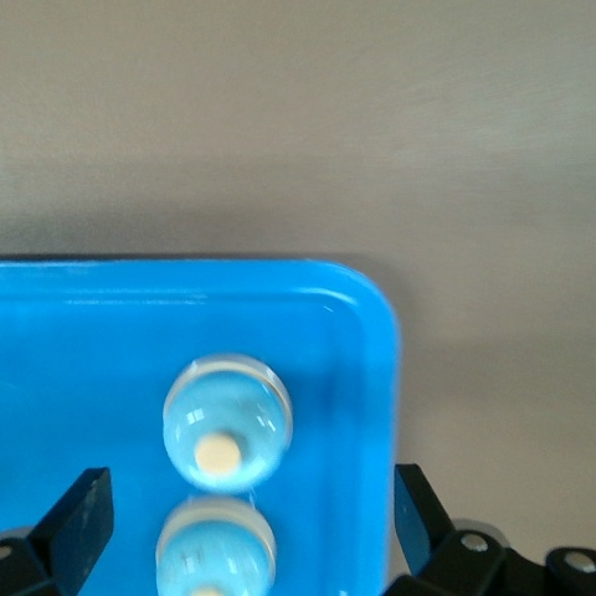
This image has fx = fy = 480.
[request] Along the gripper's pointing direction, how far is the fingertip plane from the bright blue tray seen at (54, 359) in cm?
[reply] 8.6 cm in the pointing direction.
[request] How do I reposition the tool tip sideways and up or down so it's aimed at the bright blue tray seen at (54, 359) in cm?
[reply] 10.7 cm left and 1.9 cm up should do it.
